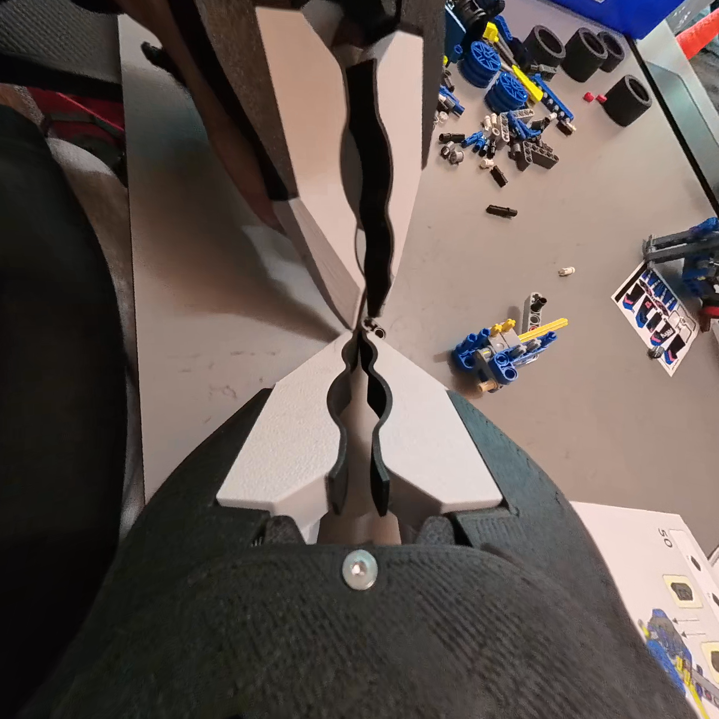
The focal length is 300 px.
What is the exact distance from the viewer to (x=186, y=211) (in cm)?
14.6

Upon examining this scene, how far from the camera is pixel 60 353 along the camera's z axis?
0.116m

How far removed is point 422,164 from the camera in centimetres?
12.5

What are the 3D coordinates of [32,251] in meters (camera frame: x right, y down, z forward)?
(-0.130, -0.043, 0.120)

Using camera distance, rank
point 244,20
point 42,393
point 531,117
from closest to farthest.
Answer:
1. point 244,20
2. point 42,393
3. point 531,117

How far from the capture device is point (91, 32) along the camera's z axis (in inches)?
7.20

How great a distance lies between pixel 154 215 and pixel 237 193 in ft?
0.135

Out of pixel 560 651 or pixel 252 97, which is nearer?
pixel 560 651

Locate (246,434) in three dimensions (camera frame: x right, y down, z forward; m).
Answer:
(-0.029, 0.020, 0.079)

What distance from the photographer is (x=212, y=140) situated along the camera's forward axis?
4.11 inches

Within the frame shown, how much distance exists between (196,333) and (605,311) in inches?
11.21

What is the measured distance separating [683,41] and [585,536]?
146.63 inches

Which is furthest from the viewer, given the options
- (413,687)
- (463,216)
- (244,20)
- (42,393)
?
(463,216)

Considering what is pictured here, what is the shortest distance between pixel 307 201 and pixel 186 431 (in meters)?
0.099

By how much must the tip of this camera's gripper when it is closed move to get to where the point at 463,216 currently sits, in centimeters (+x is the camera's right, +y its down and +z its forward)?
(7.3, -8.6, 5.9)

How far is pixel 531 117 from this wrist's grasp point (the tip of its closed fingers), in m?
0.274

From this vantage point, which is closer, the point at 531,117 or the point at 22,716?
the point at 22,716

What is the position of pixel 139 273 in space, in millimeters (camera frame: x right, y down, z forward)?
(-96, -38, 131)

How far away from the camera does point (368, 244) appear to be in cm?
13.6

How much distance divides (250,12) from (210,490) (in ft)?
0.362

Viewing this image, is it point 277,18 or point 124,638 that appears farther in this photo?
point 277,18

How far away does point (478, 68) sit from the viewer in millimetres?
248

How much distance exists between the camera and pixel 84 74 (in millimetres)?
180

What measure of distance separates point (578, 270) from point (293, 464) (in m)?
0.269

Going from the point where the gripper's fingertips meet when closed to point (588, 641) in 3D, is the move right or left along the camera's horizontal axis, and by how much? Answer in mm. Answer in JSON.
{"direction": "right", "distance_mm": 32}

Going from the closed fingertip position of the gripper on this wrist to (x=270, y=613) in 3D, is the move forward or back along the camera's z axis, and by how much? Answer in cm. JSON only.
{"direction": "back", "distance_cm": 10.8}

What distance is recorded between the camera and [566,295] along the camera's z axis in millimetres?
226
